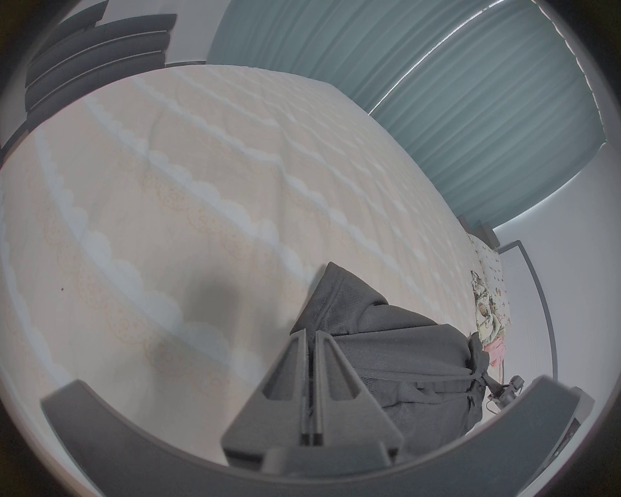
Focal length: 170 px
How far do you reckon the point at (176, 358) is from the point at (248, 211)?
[A] 10.7 centimeters
[B] 7.4 centimeters
[C] 15.4 centimeters
A
Camera distance of the point at (204, 384)?
[A] 6.4 centimeters
[B] 3.0 centimeters
A
closest to cam between the point at (272, 277) and the point at (176, 358)?
[A] the point at (176, 358)
[B] the point at (272, 277)
A
Which is closest to the camera between the point at (248, 211) and the point at (274, 126)?
[A] the point at (274, 126)
[B] the point at (248, 211)
B
